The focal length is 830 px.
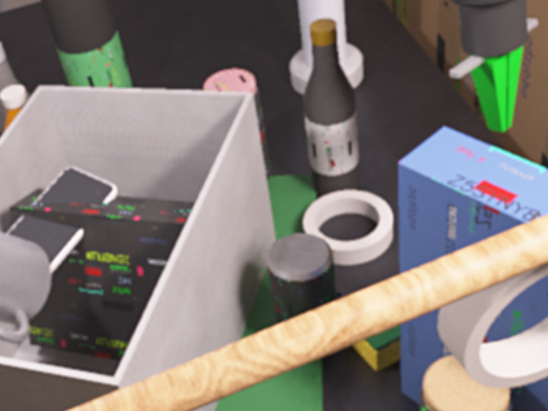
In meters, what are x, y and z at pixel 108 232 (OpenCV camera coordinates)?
(-0.167, 0.027, 0.825)

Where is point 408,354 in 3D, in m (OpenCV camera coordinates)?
(0.125, 0.140, 0.795)

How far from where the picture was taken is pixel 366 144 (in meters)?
1.146

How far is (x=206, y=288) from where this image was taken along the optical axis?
2.596ft

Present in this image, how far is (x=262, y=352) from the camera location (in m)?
0.339

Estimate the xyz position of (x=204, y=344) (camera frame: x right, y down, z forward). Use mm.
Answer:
(-67, 136, 801)

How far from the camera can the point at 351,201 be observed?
3.403 feet

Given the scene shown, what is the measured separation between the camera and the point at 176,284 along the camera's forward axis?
715mm

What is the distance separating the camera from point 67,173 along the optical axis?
0.881 m

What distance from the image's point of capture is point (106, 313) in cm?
86.2

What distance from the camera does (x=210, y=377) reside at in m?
0.333

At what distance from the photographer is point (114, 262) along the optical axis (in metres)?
0.836
